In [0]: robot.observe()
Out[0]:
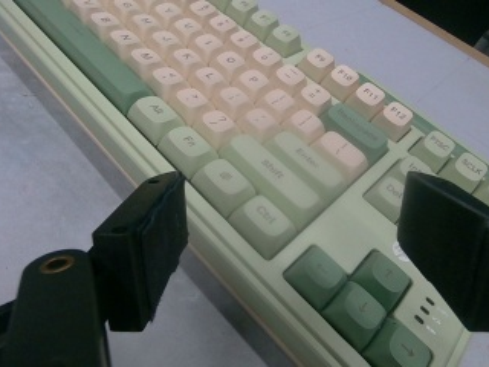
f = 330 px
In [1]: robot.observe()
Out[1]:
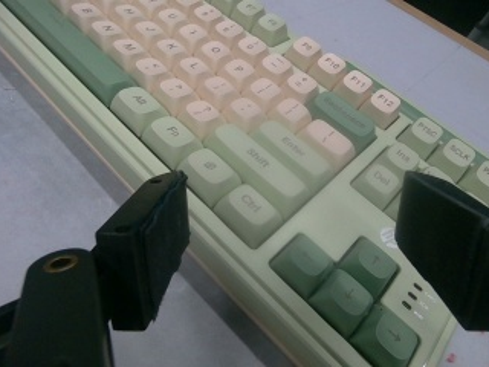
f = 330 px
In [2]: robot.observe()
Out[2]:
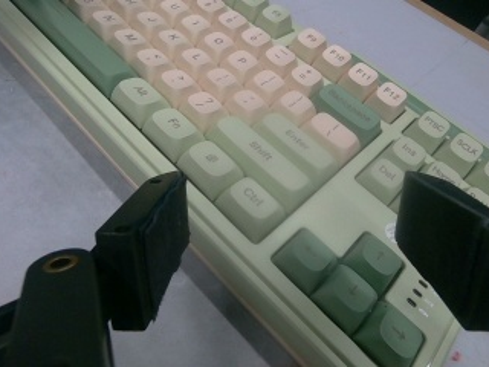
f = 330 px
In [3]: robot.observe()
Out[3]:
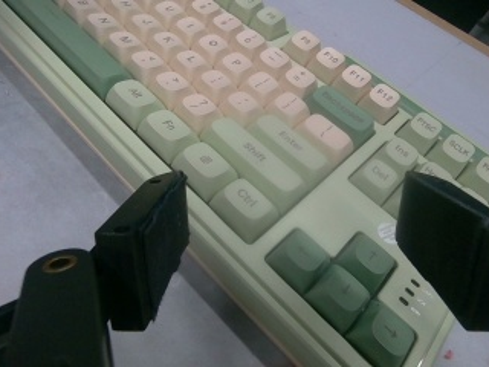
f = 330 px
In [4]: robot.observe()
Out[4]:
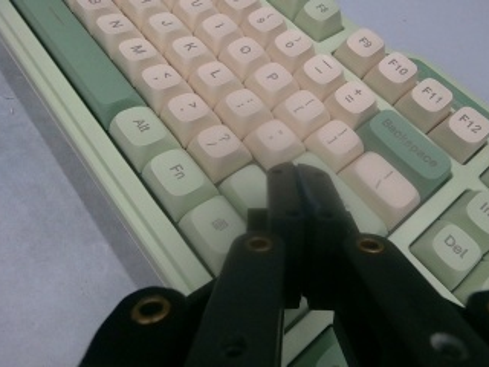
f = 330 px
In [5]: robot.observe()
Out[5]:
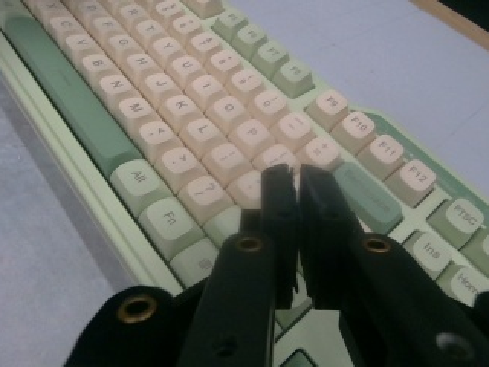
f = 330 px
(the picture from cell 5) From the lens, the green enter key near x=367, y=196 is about fourteen centimetres away.
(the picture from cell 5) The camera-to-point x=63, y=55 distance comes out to eighteen centimetres.
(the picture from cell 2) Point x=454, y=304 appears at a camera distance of seven centimetres.
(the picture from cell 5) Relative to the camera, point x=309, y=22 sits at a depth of twenty-nine centimetres.
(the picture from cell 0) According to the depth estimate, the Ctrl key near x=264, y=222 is thirteen centimetres from the camera.
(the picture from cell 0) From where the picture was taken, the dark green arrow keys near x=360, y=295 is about twelve centimetres away.
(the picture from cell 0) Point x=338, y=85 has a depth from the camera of nineteen centimetres.
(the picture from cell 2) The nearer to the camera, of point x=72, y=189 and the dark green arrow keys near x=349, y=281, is the dark green arrow keys near x=349, y=281.
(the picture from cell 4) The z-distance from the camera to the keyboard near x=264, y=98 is thirteen centimetres.
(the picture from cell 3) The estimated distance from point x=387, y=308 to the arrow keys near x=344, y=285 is two centimetres.
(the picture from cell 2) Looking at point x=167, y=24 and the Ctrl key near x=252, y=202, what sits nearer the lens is the Ctrl key near x=252, y=202.
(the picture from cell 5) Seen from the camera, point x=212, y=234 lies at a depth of thirteen centimetres.
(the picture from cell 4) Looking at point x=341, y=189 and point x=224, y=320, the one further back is point x=341, y=189.
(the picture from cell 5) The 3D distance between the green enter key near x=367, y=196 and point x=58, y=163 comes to fourteen centimetres.
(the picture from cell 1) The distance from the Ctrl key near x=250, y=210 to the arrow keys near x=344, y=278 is four centimetres.
